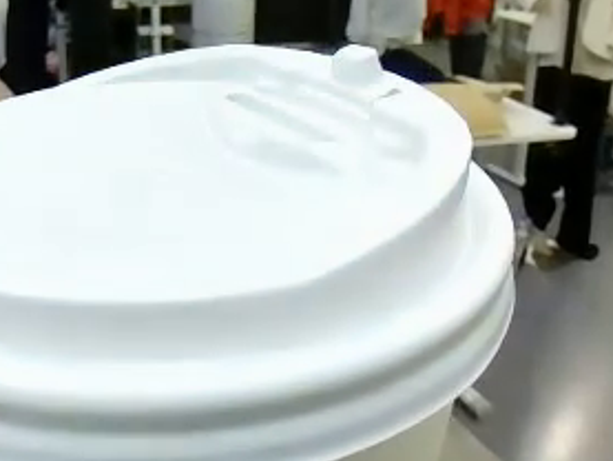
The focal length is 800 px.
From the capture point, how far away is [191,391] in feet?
0.216

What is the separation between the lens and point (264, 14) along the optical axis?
697.6cm

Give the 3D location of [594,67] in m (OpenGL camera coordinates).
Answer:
(1.128, 0.622, -2.968)

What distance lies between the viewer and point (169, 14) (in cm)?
527.2

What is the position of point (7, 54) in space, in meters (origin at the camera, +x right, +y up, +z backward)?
(-1.765, 1.081, -4.555)

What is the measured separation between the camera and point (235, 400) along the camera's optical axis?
0.066 metres

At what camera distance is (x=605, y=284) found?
3.234 metres

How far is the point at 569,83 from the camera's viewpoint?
3.028 m

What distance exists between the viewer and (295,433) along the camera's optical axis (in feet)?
0.228

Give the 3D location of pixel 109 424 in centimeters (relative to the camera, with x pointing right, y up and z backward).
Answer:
(-1.6, -1.6, -6.5)

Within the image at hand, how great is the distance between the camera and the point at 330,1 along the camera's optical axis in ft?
23.733

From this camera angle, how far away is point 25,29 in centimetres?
444.3
